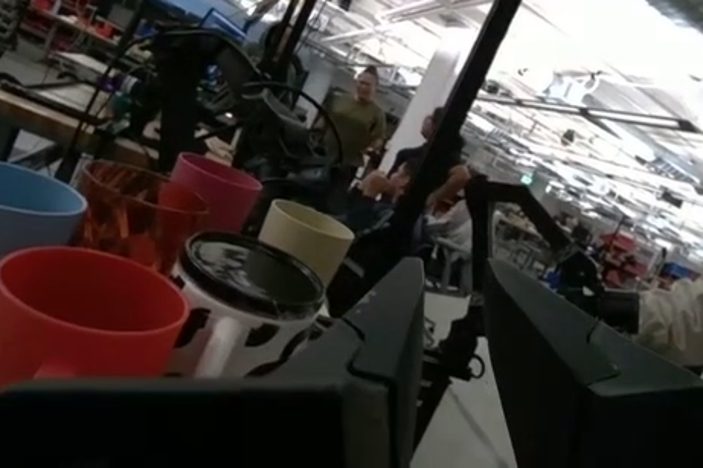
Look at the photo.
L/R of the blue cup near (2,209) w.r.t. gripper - left
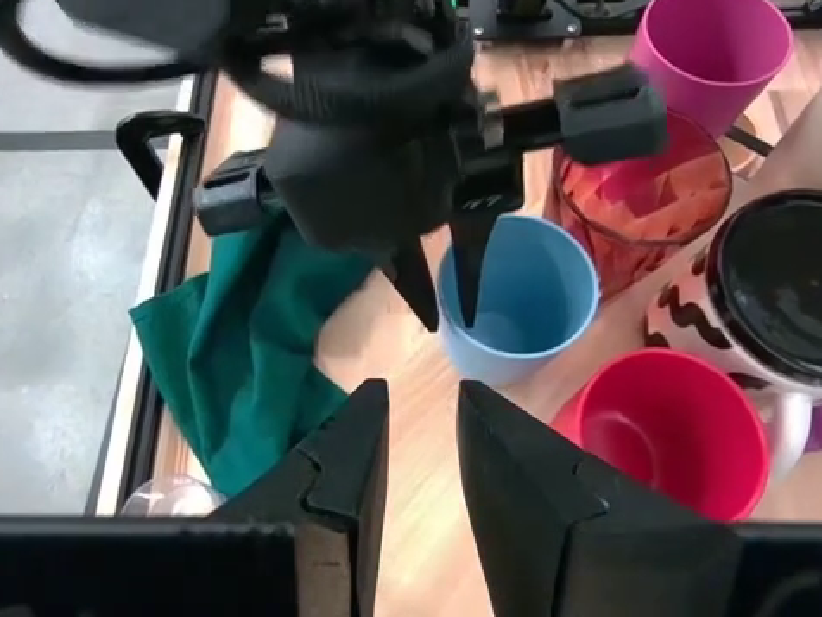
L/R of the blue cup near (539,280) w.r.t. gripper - right
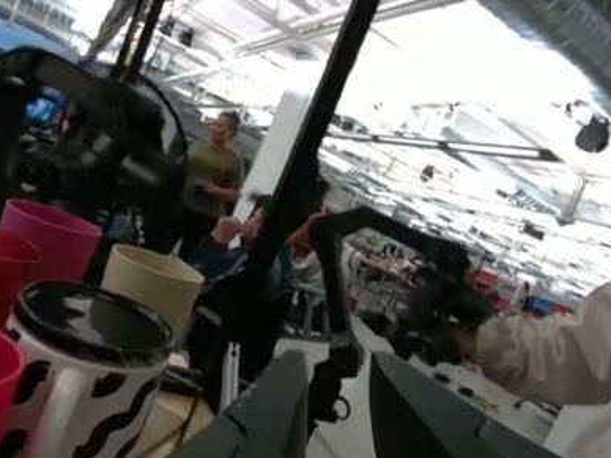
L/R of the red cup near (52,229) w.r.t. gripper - left
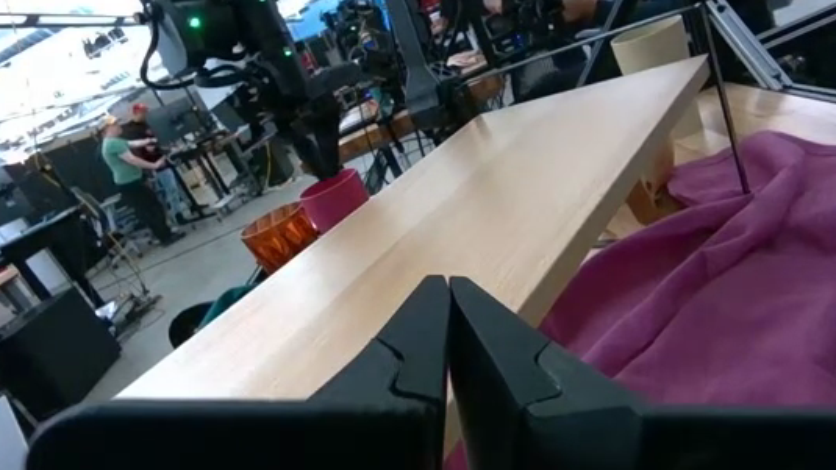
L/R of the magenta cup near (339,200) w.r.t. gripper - left
